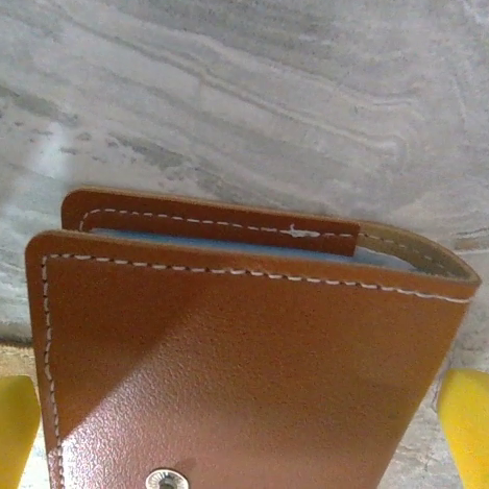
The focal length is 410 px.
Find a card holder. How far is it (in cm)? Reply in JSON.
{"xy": [244, 353], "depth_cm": 7.2}
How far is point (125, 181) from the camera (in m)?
0.079
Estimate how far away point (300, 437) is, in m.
0.081
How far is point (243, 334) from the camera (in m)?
0.070
